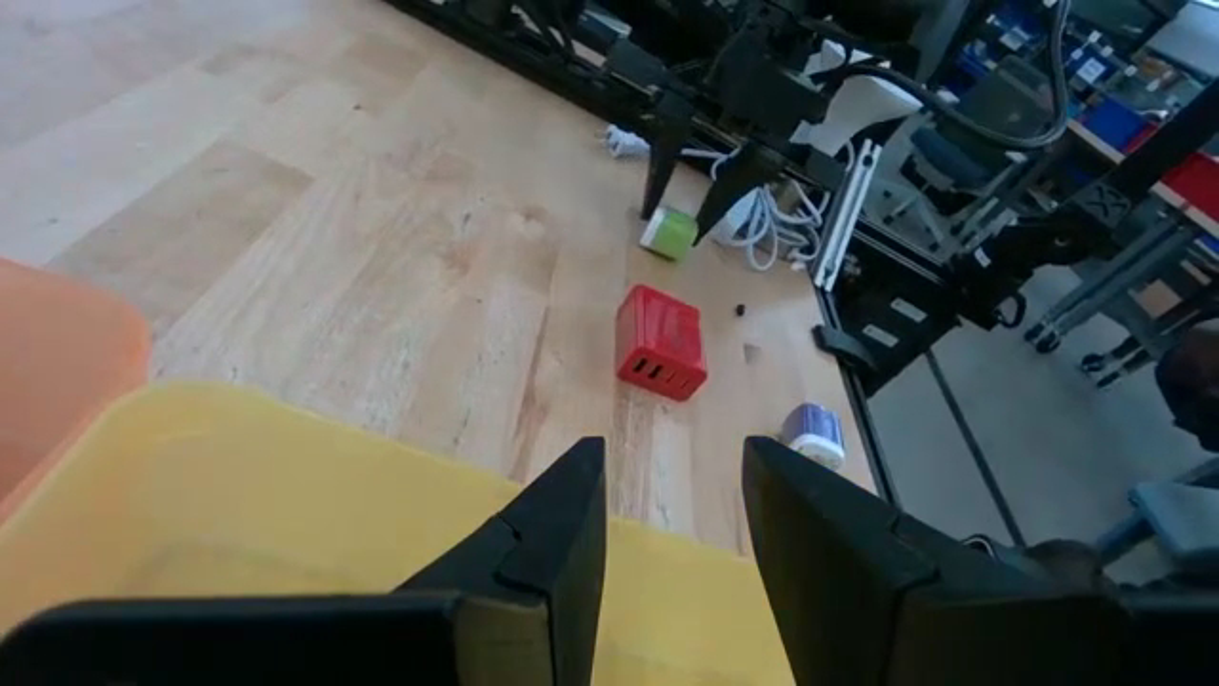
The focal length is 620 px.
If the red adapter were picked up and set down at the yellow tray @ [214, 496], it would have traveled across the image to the left.
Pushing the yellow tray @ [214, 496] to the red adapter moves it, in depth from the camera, farther
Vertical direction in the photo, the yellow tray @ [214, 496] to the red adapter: up.
